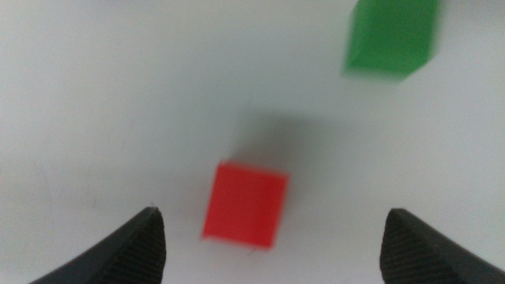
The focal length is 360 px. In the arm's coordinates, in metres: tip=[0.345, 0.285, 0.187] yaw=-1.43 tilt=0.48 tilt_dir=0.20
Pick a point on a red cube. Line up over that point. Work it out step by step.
Red cube: at (242, 219)
Where the gripper would land: (268, 213)
Gap right in the image: about -0.016 m
Gap up in the image: about -0.004 m
Image right, in the arm's axes = (cos(yaw), sin(yaw)) = (cos(-1.43), sin(-1.43)) = (0.140, -0.990)
Image up, in the arm's axes = (-sin(yaw), cos(yaw)) = (0.990, 0.140)
Move = gap right * image right + gap up * image up = -0.016 * (0.140, -0.990) + (-0.004) * (0.990, 0.140) = (-0.006, 0.015) m
New position = tip + move = (0.345, 0.285) + (-0.006, 0.015) = (0.339, 0.300) m
Length of the move = sqrt((-0.006)^2 + 0.015^2) = 0.016 m
Lined up before the move (within 0.02 m)? 0.016 < 0.02, so yes
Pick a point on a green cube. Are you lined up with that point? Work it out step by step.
Green cube: at (395, 23)
Where the gripper would land: (268, 213)
Gap right in the image: about 0.082 m
Gap up in the image: about 0.122 m
Image right, in the arm's axes = (cos(yaw), sin(yaw)) = (cos(-1.43), sin(-1.43)) = (0.140, -0.990)
Image up, in the arm's axes = (-sin(yaw), cos(yaw)) = (0.990, 0.140)
Move = gap right * image right + gap up * image up = 0.082 * (0.140, -0.990) + 0.122 * (0.990, 0.140) = (0.132, -0.064) m
New position = tip + move = (0.345, 0.285) + (0.132, -0.064) = (0.477, 0.221) m
Length of the move = sqrt(0.132^2 + (-0.064)^2) = 0.147 m
Lined up (within 0.02 m)? 0.147 >= 0.02, so no
